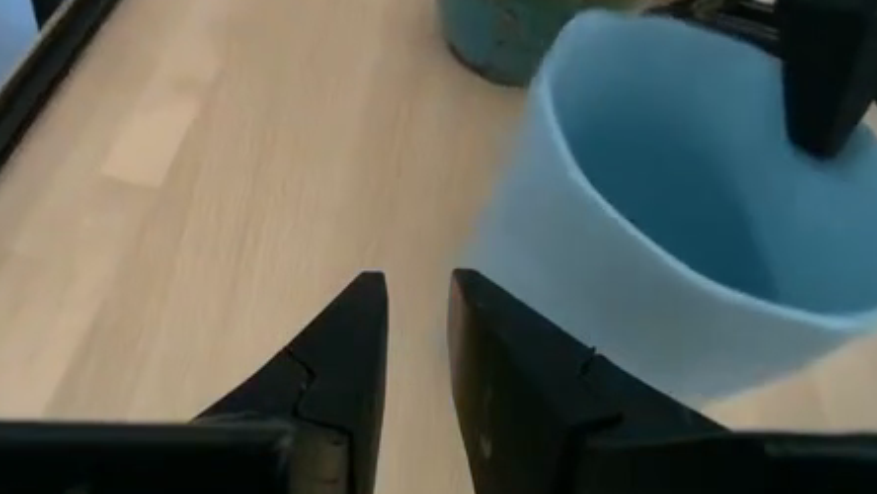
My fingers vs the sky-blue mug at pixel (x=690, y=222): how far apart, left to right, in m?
right by 0.089

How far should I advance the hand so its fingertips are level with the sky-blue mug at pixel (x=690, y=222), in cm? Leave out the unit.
7.9

